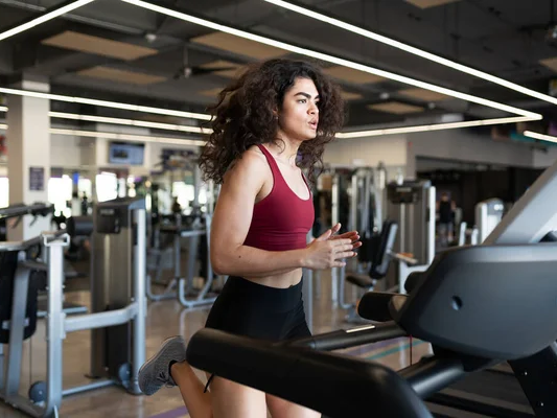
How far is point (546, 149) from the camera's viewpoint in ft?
68.0

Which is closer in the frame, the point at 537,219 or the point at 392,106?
the point at 537,219

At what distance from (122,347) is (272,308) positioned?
253cm

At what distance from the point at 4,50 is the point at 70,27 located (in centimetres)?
227

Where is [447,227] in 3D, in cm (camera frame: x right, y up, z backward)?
(373, -40, -1325)

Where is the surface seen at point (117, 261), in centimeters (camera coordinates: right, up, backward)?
(-99, -33, -373)

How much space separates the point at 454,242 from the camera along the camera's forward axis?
10.4m

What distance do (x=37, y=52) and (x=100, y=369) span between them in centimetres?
600

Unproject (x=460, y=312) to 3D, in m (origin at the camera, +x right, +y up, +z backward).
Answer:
(0.24, -0.14, -0.80)

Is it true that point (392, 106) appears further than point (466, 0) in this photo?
Yes

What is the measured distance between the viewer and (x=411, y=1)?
5580 mm

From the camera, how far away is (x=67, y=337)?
5.09 meters

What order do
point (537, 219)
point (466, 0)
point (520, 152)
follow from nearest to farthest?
point (537, 219)
point (466, 0)
point (520, 152)

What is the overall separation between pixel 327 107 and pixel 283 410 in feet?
2.76

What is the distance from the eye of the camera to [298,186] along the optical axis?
5.27 ft

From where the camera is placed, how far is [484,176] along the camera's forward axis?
64.2 ft

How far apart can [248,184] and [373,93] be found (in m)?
10.0

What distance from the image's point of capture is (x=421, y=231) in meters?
5.83

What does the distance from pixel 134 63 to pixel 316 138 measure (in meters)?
7.75

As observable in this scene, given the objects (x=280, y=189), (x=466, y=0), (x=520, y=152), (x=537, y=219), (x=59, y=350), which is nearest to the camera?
(x=537, y=219)

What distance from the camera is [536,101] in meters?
11.6

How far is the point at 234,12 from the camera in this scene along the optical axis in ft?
21.7
